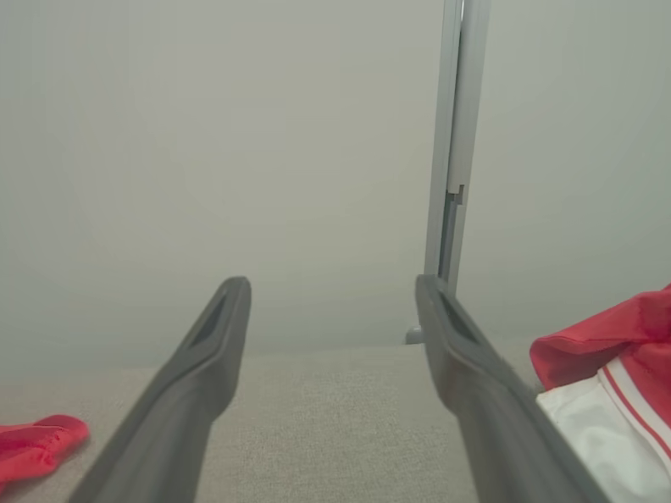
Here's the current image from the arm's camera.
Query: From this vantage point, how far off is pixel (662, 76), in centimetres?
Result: It's roughly 68.7 cm from the lens.
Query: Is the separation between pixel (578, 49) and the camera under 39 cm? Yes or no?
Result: no
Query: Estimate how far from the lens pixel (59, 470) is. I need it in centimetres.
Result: 29.6 cm.
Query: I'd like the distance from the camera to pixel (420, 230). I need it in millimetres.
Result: The camera is 709 mm from pixel (420, 230).
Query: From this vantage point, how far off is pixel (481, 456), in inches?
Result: Looks like 2.7 in.
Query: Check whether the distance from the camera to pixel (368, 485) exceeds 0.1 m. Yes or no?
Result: yes
